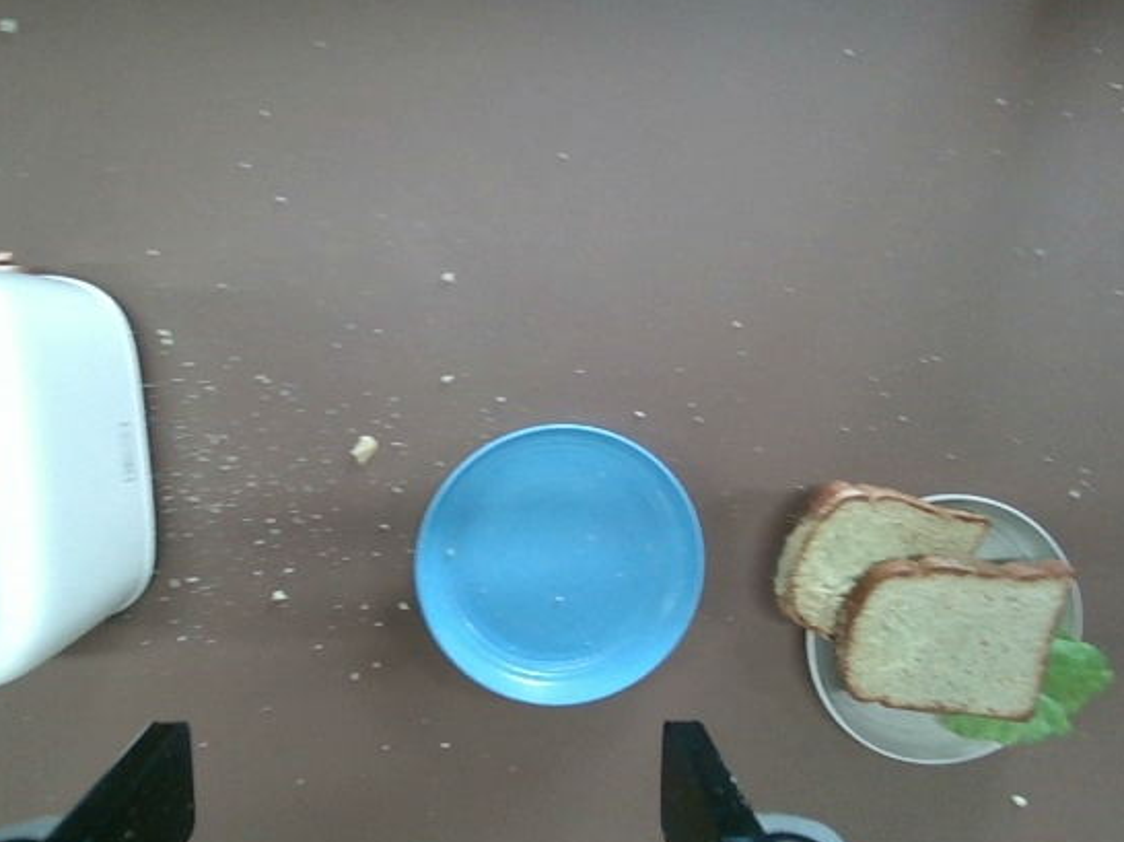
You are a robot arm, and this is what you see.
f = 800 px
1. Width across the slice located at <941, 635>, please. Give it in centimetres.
14.4 centimetres
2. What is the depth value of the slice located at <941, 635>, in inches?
20.7 inches
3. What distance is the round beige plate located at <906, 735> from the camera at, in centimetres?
57.9 centimetres
